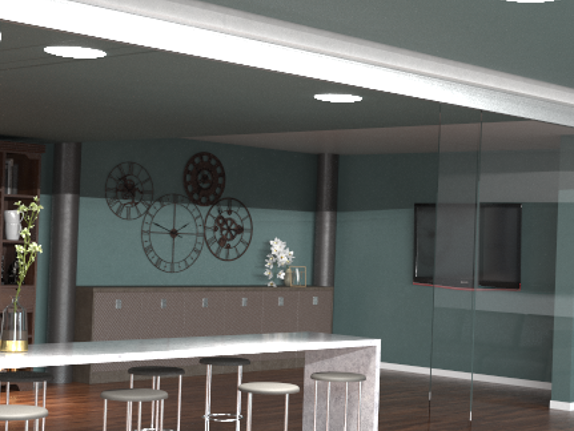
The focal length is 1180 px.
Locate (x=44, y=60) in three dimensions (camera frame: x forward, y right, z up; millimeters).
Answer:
(5350, -1057, 681)

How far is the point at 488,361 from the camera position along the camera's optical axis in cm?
513

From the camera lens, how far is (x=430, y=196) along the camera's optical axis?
463 inches

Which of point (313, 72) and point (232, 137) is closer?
point (313, 72)

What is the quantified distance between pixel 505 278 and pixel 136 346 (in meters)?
2.08

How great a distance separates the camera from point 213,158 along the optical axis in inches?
461

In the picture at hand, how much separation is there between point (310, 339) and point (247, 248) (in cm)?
507

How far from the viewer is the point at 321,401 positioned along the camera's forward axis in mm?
7475

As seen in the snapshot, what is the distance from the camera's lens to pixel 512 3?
3585 millimetres

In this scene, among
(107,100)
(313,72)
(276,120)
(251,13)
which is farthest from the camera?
(276,120)

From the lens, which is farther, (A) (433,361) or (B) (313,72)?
(A) (433,361)

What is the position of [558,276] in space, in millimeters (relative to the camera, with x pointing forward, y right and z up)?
(5524, 1292, -288)

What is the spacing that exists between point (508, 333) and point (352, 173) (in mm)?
7382

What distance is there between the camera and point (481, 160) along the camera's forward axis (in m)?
5.08

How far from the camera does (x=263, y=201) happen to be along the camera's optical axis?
479 inches

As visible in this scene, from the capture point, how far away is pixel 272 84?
5.76 metres

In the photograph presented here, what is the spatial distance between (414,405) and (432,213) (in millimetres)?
2736

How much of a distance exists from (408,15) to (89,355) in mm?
2649

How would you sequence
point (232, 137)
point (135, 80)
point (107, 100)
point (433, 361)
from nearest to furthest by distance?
point (433, 361) → point (135, 80) → point (107, 100) → point (232, 137)

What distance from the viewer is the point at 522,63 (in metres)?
4.72

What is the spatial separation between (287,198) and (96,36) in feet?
28.7

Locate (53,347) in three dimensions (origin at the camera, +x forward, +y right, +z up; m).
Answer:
(6.06, -1.16, -0.67)

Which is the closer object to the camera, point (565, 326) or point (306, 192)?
point (565, 326)
